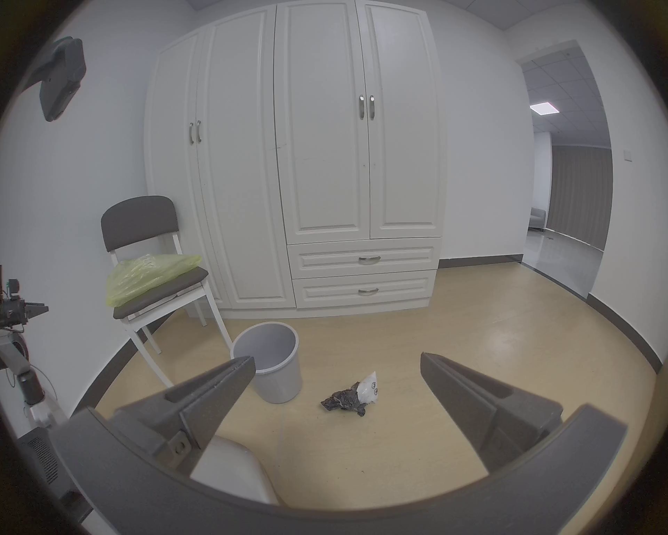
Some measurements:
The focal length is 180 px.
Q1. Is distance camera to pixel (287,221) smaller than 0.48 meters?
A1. No.

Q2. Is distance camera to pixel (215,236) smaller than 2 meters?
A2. Yes.

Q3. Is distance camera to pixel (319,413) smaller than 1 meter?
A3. Yes.

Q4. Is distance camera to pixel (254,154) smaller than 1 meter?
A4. Yes.

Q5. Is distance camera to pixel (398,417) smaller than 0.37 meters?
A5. No.

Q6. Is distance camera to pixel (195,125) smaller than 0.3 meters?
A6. No.

